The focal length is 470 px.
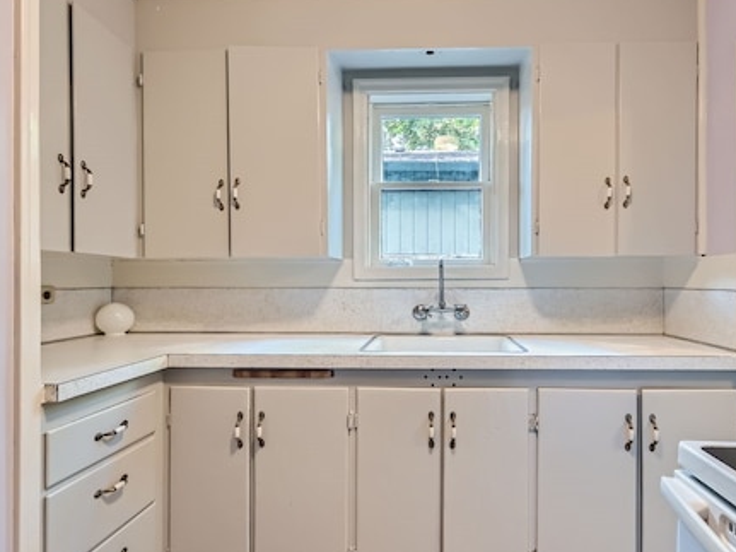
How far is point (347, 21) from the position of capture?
2030mm

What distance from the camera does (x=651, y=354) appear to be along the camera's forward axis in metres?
1.51

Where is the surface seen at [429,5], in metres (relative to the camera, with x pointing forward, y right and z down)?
(1.98, 0.27, -1.12)

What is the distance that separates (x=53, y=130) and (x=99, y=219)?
33cm

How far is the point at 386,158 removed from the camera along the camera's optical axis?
239 centimetres

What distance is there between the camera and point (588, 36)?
6.11 feet

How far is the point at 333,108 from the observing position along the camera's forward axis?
7.01 feet

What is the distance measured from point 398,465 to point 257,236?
1067 millimetres

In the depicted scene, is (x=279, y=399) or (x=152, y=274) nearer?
(x=279, y=399)

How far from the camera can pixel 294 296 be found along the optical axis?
235 cm

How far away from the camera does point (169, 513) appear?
5.83 feet

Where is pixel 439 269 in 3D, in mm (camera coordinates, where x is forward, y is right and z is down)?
(2183, 346, -30)

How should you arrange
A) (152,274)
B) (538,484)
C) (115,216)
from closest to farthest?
(538,484), (115,216), (152,274)

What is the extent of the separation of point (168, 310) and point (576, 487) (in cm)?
197

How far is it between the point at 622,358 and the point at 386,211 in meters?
1.31

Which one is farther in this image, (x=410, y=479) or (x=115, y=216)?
(x=115, y=216)

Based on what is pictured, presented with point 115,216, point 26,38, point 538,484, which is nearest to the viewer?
point 26,38

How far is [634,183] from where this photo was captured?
1.80 metres

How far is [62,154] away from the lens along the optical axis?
1748mm

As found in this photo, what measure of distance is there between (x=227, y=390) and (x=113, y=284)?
1.08m

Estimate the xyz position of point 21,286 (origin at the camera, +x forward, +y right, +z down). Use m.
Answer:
(1.26, -0.82, 0.03)

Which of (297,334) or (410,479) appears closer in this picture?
(410,479)

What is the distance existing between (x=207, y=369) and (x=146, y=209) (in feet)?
2.51
